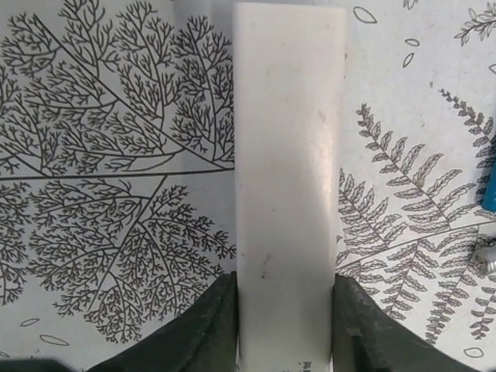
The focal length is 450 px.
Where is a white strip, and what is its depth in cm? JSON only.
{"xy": [287, 35], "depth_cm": 11.2}
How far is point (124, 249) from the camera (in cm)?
14.3
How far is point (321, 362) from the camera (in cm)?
13.7
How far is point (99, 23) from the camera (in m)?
0.125
